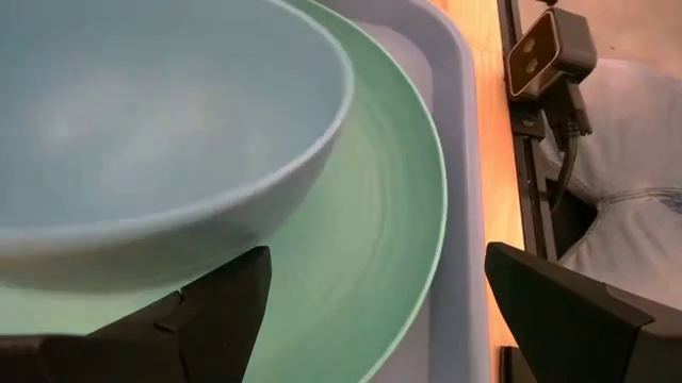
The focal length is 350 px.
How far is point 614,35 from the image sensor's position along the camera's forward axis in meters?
1.76

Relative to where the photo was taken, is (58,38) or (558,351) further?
(58,38)

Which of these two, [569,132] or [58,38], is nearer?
[58,38]

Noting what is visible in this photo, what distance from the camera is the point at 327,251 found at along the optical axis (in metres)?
0.17

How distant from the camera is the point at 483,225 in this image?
0.18 m

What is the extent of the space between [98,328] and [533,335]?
16.8 cm

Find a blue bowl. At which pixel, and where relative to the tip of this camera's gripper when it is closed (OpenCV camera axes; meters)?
[139, 117], offset (-0.112, -0.058, 0.060)

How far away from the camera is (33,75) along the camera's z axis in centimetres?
14.5

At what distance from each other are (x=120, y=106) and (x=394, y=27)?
0.631 ft

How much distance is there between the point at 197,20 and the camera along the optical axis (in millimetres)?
163

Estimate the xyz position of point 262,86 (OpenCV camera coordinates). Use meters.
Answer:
(-0.040, -0.053, 0.168)

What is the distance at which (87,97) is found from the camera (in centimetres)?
16.0

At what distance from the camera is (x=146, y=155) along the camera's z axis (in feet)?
0.54

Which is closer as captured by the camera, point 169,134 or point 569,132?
point 169,134

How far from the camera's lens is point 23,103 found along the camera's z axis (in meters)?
0.14

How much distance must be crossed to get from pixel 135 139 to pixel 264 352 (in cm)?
11.8

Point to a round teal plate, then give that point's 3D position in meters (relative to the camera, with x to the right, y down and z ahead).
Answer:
(372, 213), at (0.015, 0.009, 0.179)

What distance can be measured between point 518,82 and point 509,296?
0.632 feet

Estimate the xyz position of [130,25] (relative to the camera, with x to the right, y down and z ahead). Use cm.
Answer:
(-9.9, -7.9, 15.8)
